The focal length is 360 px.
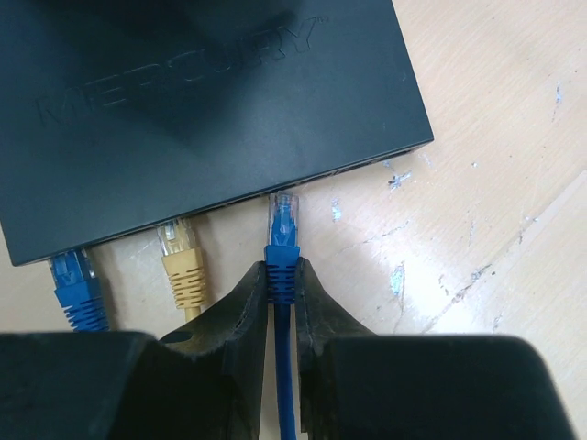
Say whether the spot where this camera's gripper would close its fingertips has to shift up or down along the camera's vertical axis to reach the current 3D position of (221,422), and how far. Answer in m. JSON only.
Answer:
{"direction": "down", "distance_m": 0.016}

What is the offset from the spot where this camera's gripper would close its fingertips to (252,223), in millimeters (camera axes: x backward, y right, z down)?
(-3, -13, -19)

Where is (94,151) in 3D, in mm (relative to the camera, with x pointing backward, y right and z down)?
(-126, -70, -25)

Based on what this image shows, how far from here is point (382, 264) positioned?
15.3cm

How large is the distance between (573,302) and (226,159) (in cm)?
15.7

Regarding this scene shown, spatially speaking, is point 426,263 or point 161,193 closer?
point 161,193

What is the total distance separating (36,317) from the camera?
14.9 cm

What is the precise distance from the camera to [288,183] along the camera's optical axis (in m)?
0.128

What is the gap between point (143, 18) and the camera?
0.128m

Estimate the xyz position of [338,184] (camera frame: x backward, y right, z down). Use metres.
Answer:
(-0.153, 0.018, -0.016)

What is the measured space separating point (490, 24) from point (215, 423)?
0.182 metres

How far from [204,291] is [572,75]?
0.182 m

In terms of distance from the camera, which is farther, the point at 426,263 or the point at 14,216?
the point at 426,263

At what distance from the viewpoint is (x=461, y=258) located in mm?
153

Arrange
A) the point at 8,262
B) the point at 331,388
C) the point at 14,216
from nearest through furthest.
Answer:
the point at 331,388
the point at 14,216
the point at 8,262

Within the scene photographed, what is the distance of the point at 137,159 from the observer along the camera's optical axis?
12.6 cm

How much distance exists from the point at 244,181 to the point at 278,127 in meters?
0.022

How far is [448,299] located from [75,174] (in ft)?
0.501

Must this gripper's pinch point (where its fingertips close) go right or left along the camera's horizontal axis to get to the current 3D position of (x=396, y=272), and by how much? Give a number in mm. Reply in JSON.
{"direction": "right", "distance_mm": 48}

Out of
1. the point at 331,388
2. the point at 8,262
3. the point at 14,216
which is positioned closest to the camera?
the point at 331,388

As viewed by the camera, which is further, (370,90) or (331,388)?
(370,90)

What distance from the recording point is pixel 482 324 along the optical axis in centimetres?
15.3

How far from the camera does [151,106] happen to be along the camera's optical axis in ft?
0.416

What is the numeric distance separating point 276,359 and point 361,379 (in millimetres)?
115

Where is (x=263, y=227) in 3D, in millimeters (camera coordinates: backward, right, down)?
(-152, -13, 2)

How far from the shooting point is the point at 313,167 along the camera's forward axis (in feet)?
0.419

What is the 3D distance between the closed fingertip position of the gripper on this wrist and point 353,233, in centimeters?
3.3
